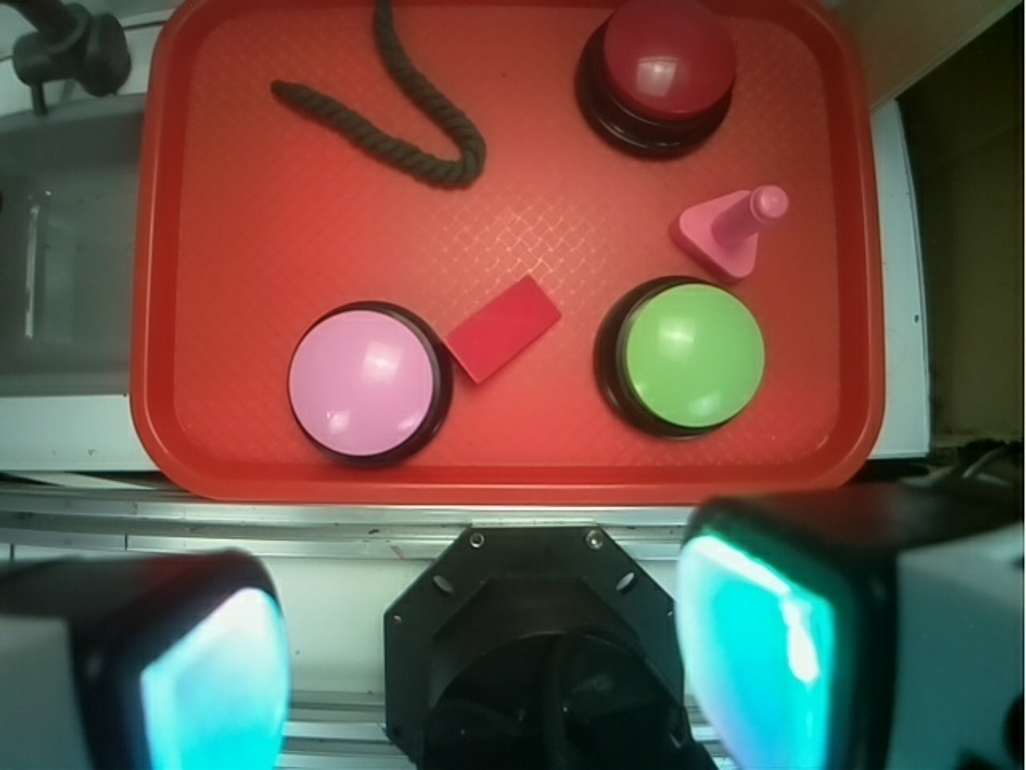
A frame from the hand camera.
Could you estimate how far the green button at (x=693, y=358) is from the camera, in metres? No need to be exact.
About 0.26 m

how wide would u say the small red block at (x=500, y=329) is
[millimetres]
About 30 mm

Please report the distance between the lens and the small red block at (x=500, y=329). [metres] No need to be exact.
About 0.28 m

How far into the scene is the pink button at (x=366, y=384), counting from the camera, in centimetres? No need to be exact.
About 25 cm

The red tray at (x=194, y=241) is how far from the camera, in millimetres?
About 285 mm

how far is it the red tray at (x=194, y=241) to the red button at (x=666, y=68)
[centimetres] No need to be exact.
About 27 cm

